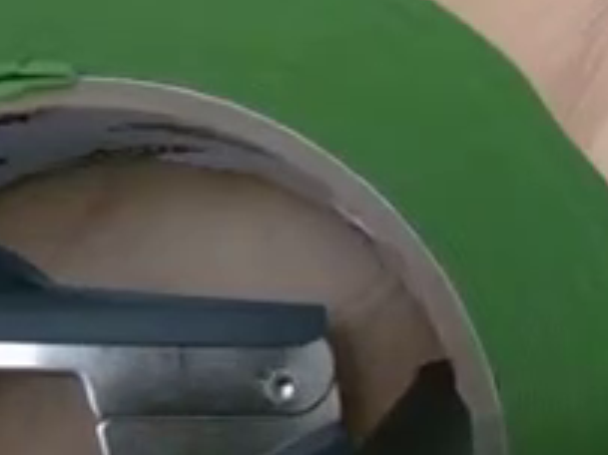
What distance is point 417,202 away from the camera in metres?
0.093

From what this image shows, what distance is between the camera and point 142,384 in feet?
0.367

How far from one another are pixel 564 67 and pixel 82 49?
58mm

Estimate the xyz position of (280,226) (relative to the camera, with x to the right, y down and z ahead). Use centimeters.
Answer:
(-0.2, 0.0, 12.3)

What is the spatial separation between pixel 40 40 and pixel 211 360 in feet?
0.125

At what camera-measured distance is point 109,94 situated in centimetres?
9.7

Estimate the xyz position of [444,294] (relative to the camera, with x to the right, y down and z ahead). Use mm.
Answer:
(14, 6, 92)

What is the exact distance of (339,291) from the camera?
0.395 feet

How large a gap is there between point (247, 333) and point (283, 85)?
0.030 meters

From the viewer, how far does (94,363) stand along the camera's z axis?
0.112 meters

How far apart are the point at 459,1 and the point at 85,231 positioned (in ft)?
0.181

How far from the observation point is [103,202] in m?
0.126

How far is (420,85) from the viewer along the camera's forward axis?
9.3cm

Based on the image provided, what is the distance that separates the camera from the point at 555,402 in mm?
89

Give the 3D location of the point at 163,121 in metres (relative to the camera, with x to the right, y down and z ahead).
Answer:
(-0.013, -0.010, 0.099)

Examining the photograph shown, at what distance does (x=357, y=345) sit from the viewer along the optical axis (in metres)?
0.119

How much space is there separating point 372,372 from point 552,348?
33 mm
